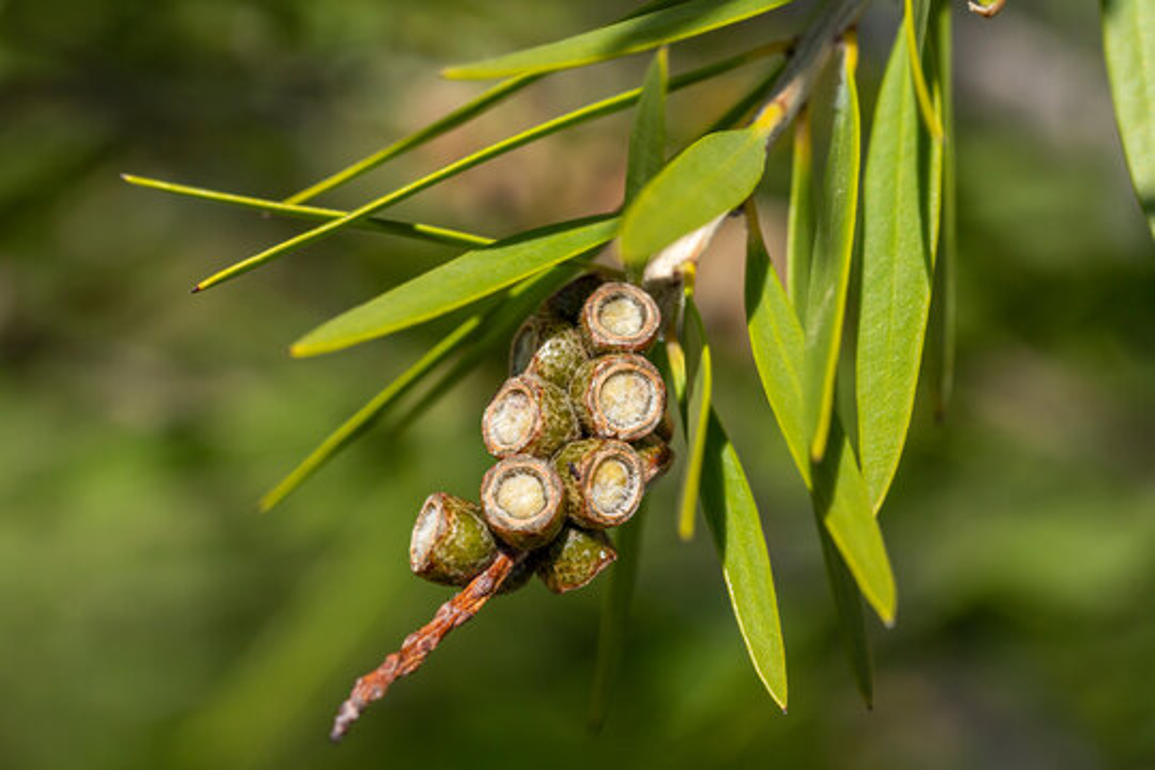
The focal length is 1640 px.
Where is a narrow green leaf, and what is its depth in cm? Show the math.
Position in the image: (484, 159)
Edges: (197, 287), (779, 43)
Apparent size = √((779 − 197)² + (287 − 43)²) = 631 px
Physical size ≈ 5.3 cm
Distance from the camera = focal length × physical size / apparent size = 1640 × 5.3 / 631 = 13.8 cm
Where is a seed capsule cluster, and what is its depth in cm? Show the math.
Position in the image: (559, 445)
Edges: (463, 584), (640, 289)
Apparent size = √((640 − 463)² + (584 − 289)²) = 344 px
Physical size ≈ 2.7 cm
Distance from the camera = focal length × physical size / apparent size = 1640 × 2.7 / 344 = 12.9 cm
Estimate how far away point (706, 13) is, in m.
0.13
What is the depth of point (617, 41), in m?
0.13
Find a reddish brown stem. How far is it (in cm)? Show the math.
Position in the image: (422, 642)
Edges: (330, 732), (520, 557)
Apparent size = √((520 − 330)² + (732 − 557)²) = 258 px
Physical size ≈ 1.9 cm
Distance from the camera = focal length × physical size / apparent size = 1640 × 1.9 / 258 = 12.1 cm
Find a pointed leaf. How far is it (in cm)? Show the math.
Position in the image: (895, 274)
Edges: (878, 505), (903, 43)
Apparent size = √((903 − 878)² + (505 − 43)²) = 463 px
Physical size ≈ 3.8 cm
Distance from the camera = focal length × physical size / apparent size = 1640 × 3.8 / 463 = 13.5 cm
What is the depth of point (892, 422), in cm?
12.6
